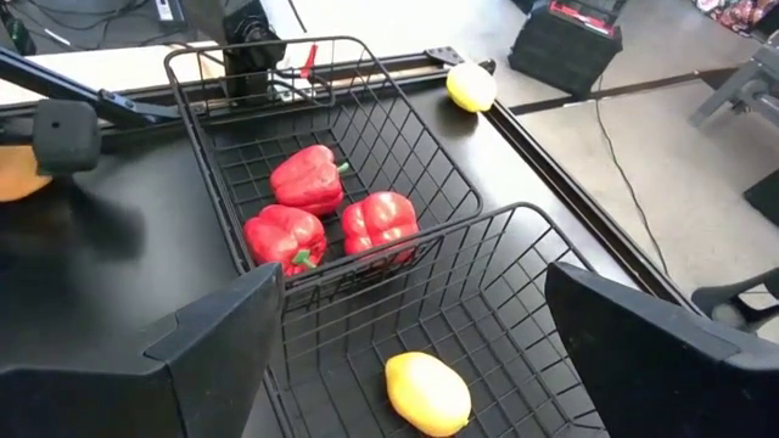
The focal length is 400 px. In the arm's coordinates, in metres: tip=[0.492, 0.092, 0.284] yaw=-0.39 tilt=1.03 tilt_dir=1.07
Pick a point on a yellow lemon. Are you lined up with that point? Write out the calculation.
Yellow lemon: at (425, 392)
Spot straight below the gripper: below the picture
Offset right in the picture: about 0.062 m
Offset up in the picture: about 0.034 m
Picture right, in the arm's axes = (cos(yaw), sin(yaw)) = (cos(-0.39), sin(-0.39)) = (0.925, -0.380)
Picture up, in the arm's axes = (-sin(yaw), cos(yaw)) = (0.380, 0.925)
Move = offset right * picture right + offset up * picture up = 0.062 * (0.925, -0.380) + 0.034 * (0.380, 0.925) = (0.070, 0.008) m
Target = tip + move = (0.492, 0.092) + (0.070, 0.008) = (0.562, 0.100) m
Length of the move = sqrt(0.070^2 + 0.008^2) = 0.070 m
Lined up (within 0.02 m)? 0.070 >= 0.02, so no
